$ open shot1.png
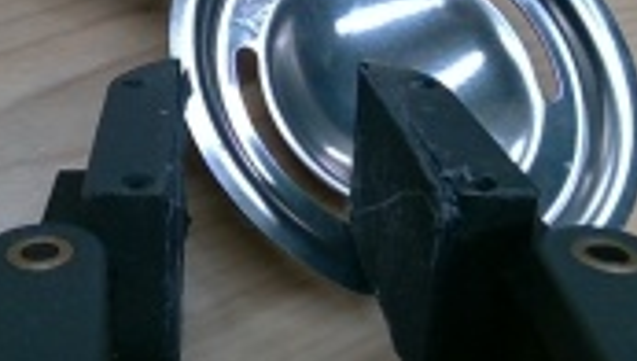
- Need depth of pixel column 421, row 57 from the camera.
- roughly 0.115m
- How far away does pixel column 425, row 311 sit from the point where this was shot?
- roughly 0.078m
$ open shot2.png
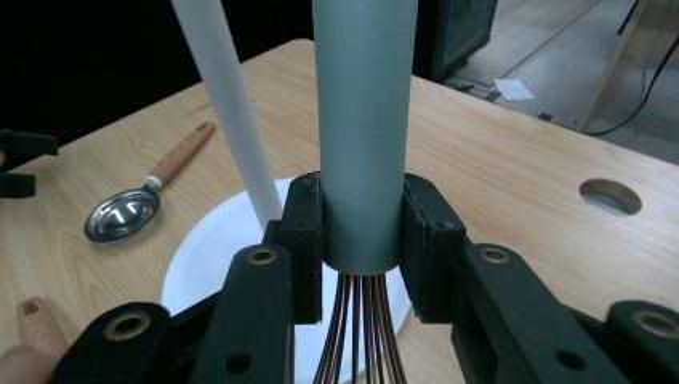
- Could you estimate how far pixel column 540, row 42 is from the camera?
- roughly 1.942m
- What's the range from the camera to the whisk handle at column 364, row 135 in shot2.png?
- roughly 0.082m
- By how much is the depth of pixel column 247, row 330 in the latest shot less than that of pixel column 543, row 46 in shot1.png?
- 0.069m
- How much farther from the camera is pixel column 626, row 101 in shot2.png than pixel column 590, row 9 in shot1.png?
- 1.375m
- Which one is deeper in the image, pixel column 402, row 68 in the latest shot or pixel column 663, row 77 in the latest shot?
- pixel column 663, row 77 in the latest shot
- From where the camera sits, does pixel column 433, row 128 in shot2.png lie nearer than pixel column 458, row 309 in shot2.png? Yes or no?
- no
